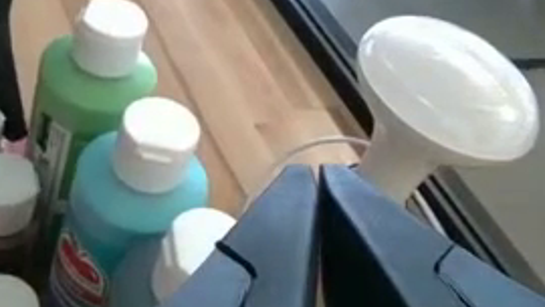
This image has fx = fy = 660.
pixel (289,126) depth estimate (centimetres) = 51
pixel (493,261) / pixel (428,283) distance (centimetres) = 43
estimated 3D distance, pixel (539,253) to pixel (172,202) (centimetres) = 187
